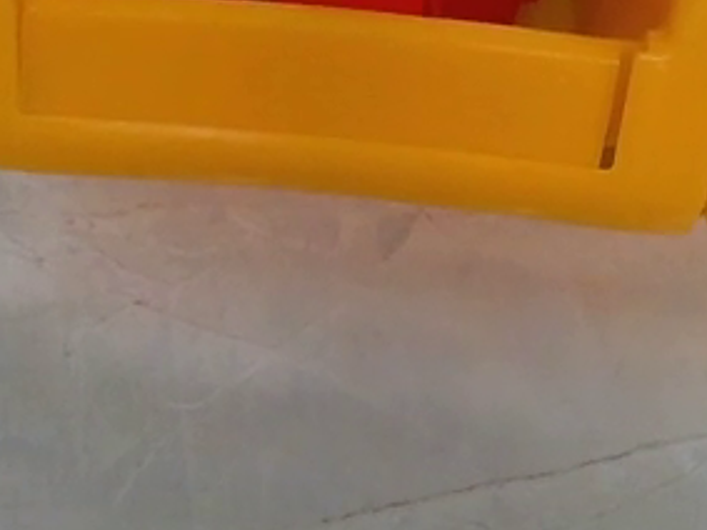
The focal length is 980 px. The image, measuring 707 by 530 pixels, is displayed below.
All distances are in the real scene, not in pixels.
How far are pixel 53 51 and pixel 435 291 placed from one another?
0.08 meters

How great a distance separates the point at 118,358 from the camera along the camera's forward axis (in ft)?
0.54

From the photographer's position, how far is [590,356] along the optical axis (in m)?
0.17

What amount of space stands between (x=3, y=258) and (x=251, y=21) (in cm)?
6.5

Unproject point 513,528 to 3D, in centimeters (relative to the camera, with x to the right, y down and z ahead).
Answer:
(2.4, 3.9, 15.5)

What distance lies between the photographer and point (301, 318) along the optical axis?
0.17 m

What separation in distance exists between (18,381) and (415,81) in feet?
0.26

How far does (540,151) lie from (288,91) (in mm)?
39

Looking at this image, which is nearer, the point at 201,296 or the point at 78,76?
the point at 78,76

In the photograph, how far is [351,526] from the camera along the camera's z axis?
15.3 cm

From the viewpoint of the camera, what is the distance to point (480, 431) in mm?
162

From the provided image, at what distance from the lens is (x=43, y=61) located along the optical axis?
0.14 m

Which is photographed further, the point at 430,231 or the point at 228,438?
the point at 430,231

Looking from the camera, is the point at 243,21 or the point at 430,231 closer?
the point at 243,21

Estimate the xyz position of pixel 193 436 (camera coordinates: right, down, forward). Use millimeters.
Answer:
(-25, 27, 159)

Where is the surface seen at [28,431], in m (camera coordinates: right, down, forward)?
(-0.051, 0.026, 0.157)

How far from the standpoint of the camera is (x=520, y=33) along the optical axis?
143 millimetres

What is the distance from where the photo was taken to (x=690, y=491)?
6.27 inches

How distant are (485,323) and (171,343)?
2.10 inches

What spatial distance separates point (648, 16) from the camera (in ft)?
0.48

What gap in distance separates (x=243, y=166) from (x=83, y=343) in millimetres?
42
